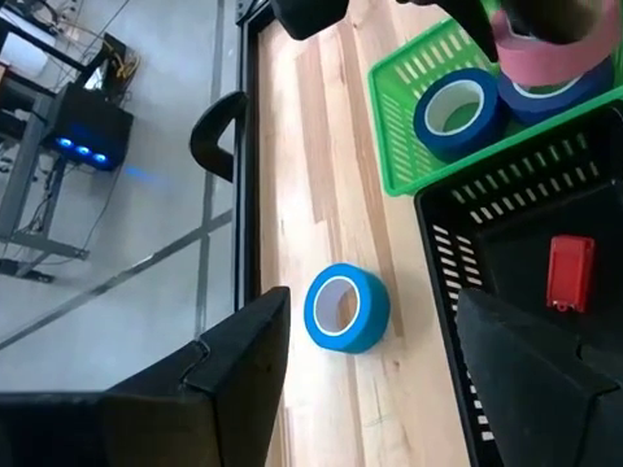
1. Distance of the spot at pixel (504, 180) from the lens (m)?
Estimated at 0.229 m.
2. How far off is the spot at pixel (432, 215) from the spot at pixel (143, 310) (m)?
That's roughly 2.207 m.
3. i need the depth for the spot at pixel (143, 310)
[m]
Estimated at 2.205 m.
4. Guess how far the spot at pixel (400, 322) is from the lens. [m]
Roughly 0.283 m.
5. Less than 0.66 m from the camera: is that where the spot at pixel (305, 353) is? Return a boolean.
True
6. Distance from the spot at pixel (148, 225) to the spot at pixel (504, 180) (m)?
Somewhere around 2.492 m.
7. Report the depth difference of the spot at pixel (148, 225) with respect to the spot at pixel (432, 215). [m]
Roughly 2.254 m.
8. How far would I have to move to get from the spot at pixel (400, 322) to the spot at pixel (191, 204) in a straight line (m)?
Just about 2.085 m.
